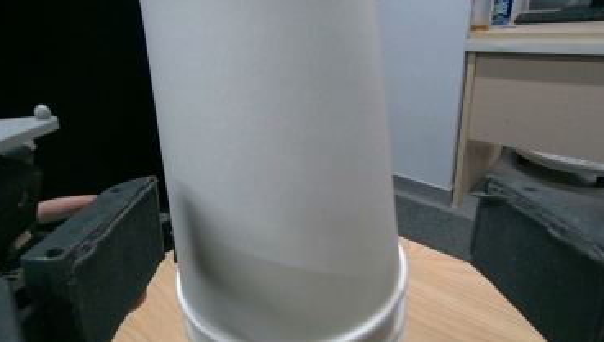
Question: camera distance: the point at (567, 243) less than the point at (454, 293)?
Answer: Yep

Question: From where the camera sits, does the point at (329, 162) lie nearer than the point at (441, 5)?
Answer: Yep

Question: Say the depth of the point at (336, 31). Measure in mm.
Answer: 89

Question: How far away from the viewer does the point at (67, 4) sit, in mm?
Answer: 973

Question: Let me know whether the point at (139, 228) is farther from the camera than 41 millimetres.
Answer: Yep

